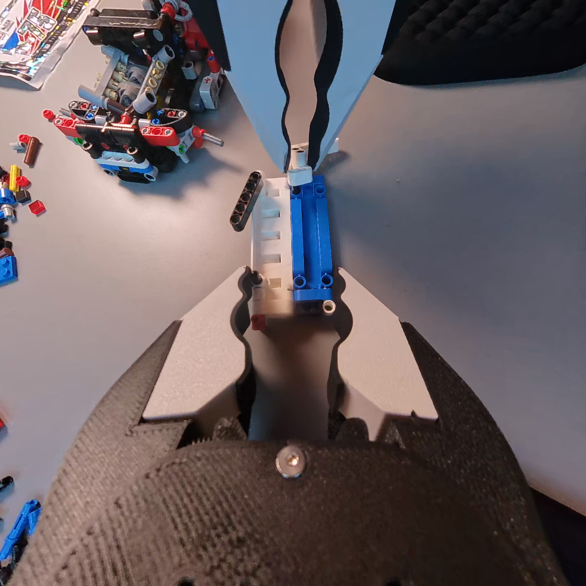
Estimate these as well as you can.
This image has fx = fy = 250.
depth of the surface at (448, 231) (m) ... 0.159
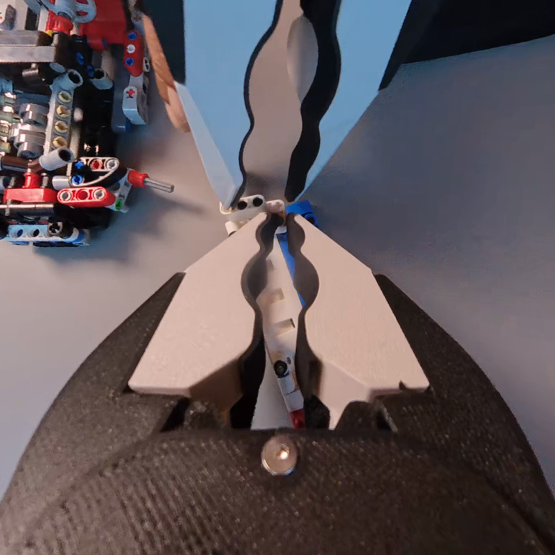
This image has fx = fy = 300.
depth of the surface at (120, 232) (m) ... 0.172
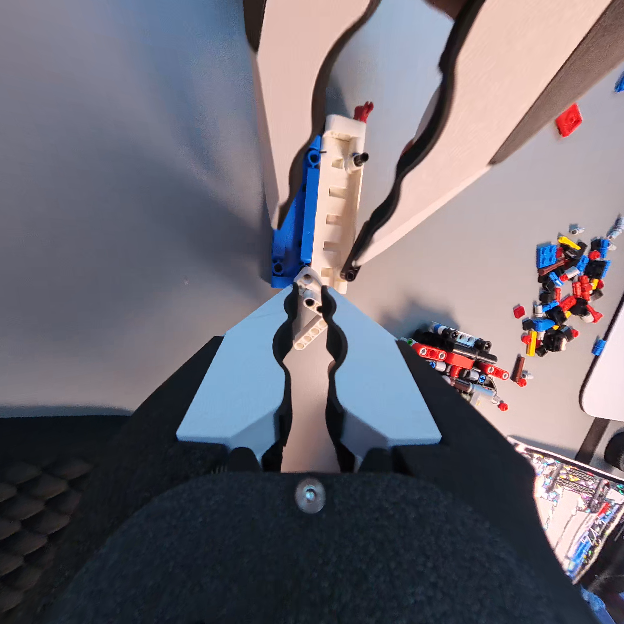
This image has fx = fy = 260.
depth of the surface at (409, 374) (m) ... 0.080
